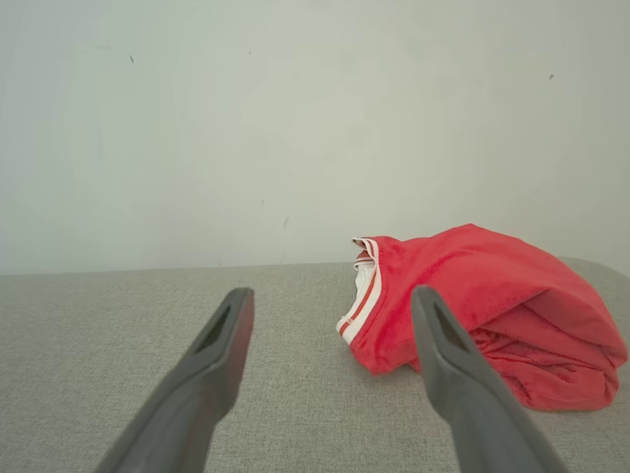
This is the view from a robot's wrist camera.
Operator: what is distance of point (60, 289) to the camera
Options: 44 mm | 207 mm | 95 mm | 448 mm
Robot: 448 mm
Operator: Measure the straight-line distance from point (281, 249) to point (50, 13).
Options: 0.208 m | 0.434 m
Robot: 0.434 m
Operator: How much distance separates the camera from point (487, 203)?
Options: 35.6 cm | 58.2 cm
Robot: 58.2 cm
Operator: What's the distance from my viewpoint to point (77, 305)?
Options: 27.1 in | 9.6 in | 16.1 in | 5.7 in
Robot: 16.1 in
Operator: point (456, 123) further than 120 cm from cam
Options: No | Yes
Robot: No
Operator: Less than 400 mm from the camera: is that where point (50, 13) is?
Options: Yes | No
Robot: No
